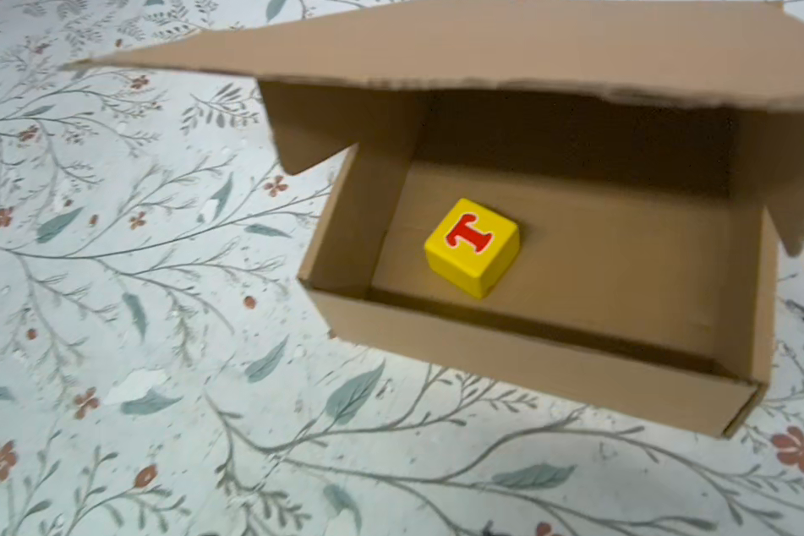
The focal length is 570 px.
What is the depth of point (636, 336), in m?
0.222
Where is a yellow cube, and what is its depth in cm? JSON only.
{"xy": [471, 248], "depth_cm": 24.0}
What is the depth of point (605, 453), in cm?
20.4
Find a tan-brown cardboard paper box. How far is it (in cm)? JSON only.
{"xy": [617, 192], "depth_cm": 25.8}
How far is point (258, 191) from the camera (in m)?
0.323
